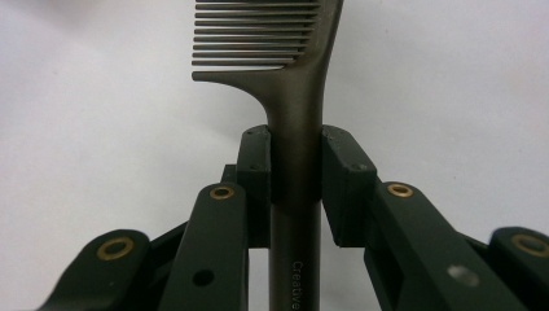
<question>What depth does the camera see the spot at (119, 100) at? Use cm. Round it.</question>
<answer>around 17 cm</answer>
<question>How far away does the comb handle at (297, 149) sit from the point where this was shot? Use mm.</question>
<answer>around 95 mm</answer>
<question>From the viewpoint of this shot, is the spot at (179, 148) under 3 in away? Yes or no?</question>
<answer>no</answer>
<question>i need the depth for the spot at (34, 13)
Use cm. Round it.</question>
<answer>around 19 cm</answer>
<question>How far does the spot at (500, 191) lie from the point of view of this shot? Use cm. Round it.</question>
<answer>around 14 cm</answer>
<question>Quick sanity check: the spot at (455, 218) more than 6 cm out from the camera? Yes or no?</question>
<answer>yes</answer>
